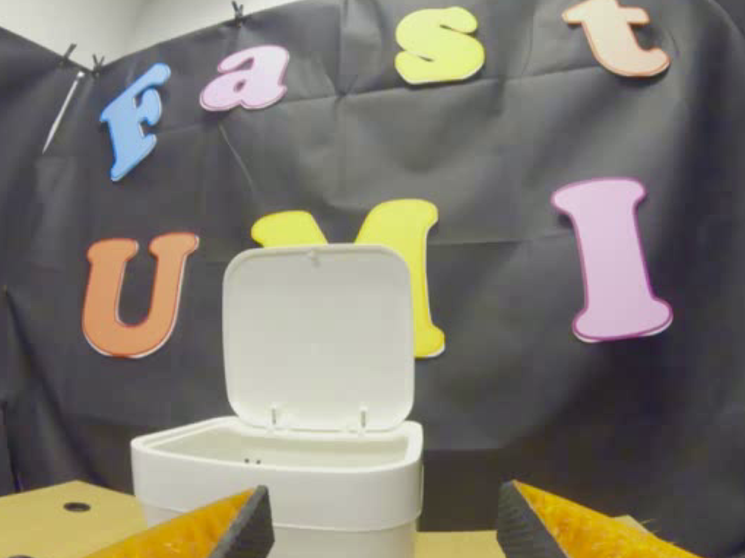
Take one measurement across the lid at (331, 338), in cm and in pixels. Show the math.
Real size ≈ 18.9 cm
Edges: (224, 338), (412, 338)
Size in the image = 412 - 224 = 188 px
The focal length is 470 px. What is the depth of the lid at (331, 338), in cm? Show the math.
Distance from the camera = focal length · real size / size in the image = 470 · 18.9 / 188 = 47.2 cm
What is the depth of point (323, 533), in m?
0.244
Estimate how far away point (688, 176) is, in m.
0.642
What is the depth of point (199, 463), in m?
0.261
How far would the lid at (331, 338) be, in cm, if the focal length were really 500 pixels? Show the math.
Distance from the camera = focal length · real size / size in the image = 500 · 18.9 / 188 = 50.3 cm
